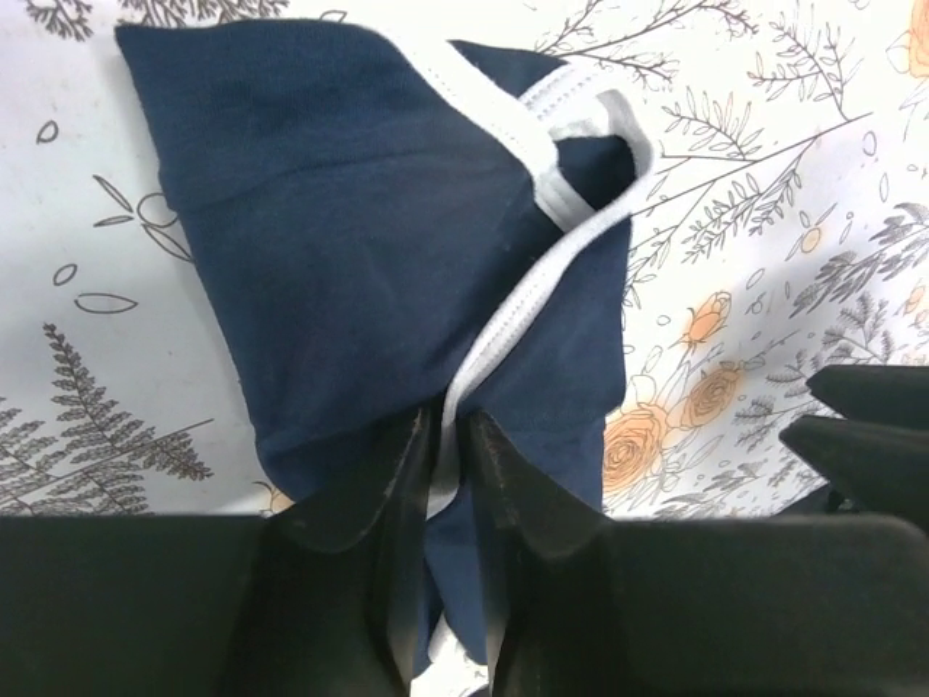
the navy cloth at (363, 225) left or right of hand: Left.
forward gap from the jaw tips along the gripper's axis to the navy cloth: 9 millimeters.
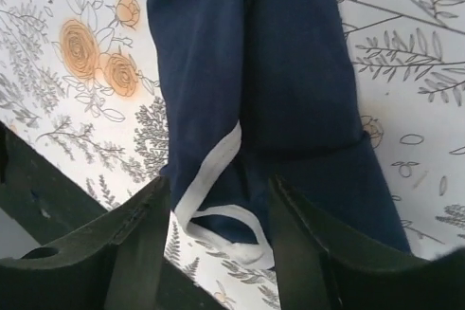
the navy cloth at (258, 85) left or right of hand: Right.
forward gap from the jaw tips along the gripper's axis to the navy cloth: 39 millimeters.
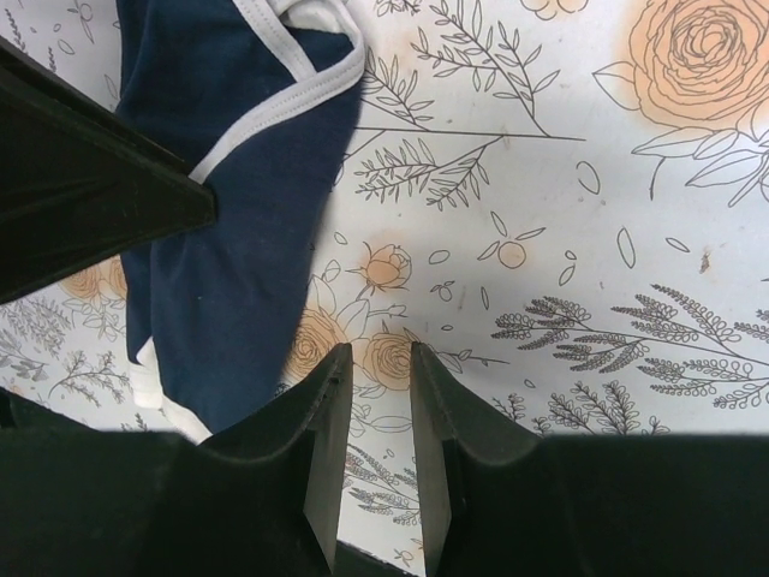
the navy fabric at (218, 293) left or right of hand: Left.
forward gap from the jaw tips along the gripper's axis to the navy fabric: 42 millimeters.
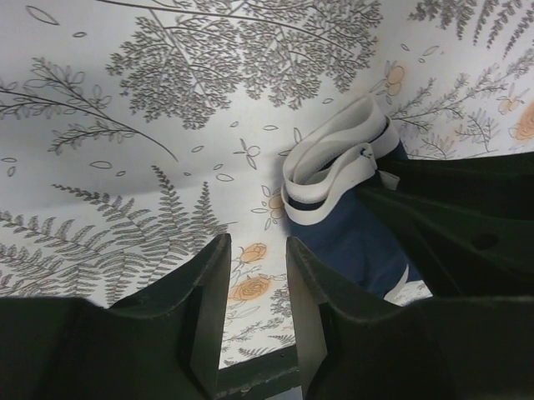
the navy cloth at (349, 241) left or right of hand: Right.
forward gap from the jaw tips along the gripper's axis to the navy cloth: 32 millimeters.
